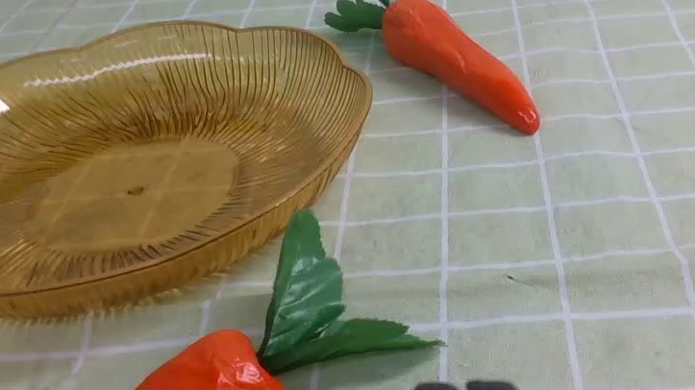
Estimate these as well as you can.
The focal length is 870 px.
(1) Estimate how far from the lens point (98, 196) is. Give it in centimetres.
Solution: 45.9 centimetres
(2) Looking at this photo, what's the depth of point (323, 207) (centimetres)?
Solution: 41.9 centimetres
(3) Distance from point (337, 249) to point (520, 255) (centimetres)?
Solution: 8.1 centimetres
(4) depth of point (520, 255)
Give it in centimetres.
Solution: 36.5 centimetres
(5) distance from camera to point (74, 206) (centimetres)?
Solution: 45.4 centimetres
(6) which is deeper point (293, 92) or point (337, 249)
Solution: point (293, 92)
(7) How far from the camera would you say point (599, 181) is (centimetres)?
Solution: 39.9 centimetres
